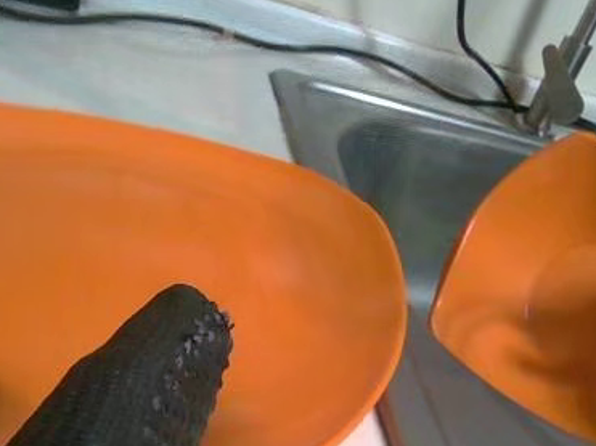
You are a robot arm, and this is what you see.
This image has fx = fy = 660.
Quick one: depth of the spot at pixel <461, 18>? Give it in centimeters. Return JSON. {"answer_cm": 59.0}
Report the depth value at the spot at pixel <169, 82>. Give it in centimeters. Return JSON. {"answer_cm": 44.6}
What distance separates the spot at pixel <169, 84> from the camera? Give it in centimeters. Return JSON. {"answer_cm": 44.6}
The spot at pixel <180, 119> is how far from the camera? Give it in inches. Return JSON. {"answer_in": 15.9}
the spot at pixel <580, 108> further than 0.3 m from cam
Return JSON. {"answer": true}
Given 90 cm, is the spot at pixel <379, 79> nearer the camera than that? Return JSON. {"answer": true}
